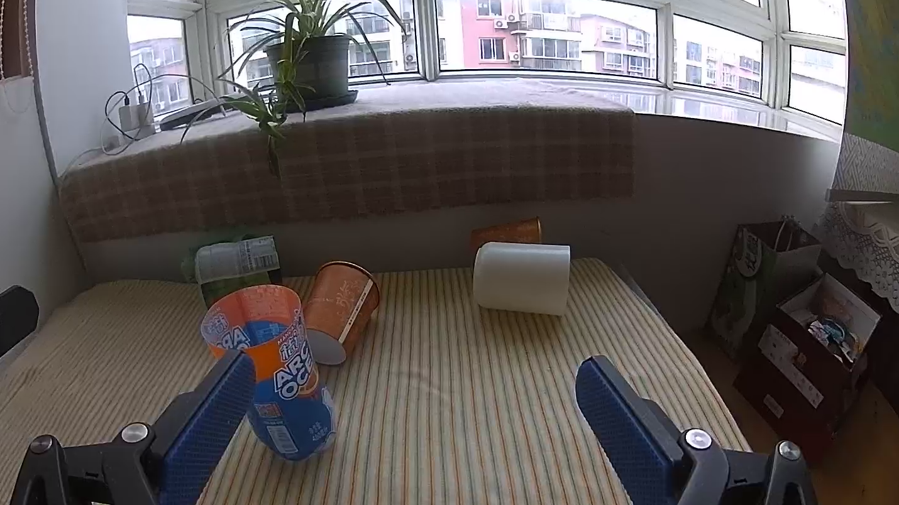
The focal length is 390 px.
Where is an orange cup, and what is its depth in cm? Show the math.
Pixel: (345, 295)
Edge pixels: (307, 299), (365, 327)
Apparent size = sqrt((365 - 307)^2 + (327 - 299)^2) = 64 px
True size ≈ 6.1 cm
Depth = focal length * true size / apparent size = 390 * 6.1 / 64 = 37.2 cm
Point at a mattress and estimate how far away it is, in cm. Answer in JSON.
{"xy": [464, 490], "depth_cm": 22.5}
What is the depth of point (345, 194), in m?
0.500
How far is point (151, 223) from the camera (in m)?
0.509
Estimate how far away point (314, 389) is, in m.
0.238
